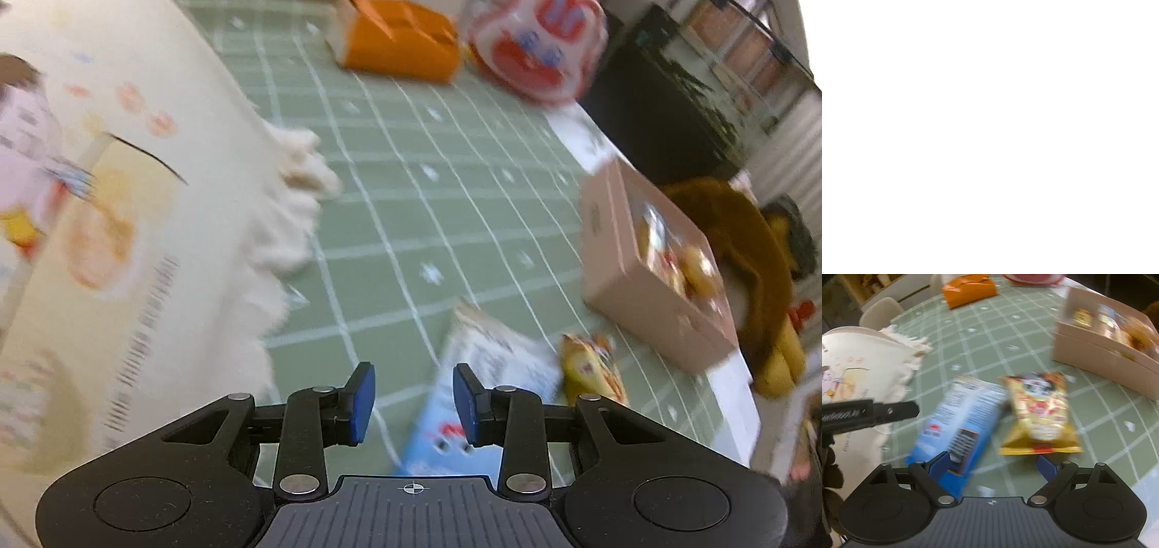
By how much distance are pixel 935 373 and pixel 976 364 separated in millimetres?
75

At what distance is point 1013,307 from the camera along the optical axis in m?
0.315

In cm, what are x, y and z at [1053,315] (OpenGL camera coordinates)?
(13.3, 22.1, -27.4)

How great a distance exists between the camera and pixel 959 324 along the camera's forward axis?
1.047ft

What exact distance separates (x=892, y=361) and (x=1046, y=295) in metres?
0.426

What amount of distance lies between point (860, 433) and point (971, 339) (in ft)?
0.894

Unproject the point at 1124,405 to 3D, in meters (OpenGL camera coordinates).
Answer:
(0.182, 0.015, -0.161)

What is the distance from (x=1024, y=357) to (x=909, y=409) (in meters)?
0.181

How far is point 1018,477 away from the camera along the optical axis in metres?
0.157

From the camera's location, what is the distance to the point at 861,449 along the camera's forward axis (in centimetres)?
19.5

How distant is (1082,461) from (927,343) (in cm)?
36.2

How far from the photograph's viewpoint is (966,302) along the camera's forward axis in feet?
1.209

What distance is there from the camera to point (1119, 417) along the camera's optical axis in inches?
6.16

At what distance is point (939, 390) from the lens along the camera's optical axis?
23.5 centimetres

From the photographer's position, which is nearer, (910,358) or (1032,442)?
(1032,442)

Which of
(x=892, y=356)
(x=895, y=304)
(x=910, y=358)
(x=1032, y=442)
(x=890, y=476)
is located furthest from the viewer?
(x=895, y=304)

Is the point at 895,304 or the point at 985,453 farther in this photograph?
the point at 895,304

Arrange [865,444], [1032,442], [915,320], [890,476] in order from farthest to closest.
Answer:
[915,320] > [865,444] > [1032,442] > [890,476]

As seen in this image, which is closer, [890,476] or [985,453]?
[890,476]

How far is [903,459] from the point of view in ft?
0.632

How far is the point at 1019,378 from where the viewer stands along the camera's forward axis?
0.172 m

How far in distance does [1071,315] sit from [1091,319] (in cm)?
4.7

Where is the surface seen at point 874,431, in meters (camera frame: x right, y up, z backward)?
(-0.207, -0.026, -0.217)
